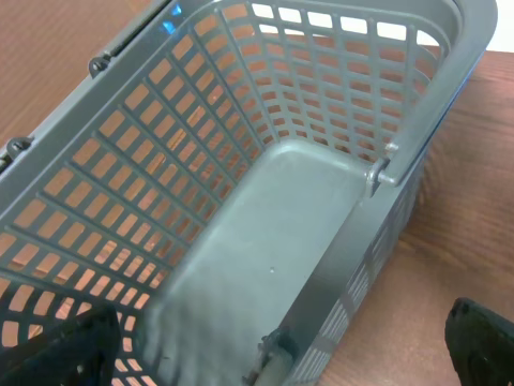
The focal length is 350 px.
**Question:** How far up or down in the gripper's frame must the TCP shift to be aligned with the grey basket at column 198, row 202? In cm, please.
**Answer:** Move 14.3 centimetres down.

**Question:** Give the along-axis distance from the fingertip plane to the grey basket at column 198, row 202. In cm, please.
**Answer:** About 34.3 centimetres.

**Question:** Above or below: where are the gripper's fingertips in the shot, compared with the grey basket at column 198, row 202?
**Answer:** In the shot, the gripper's fingertips are below the grey basket at column 198, row 202.

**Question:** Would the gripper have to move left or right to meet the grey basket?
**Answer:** Easy: left.

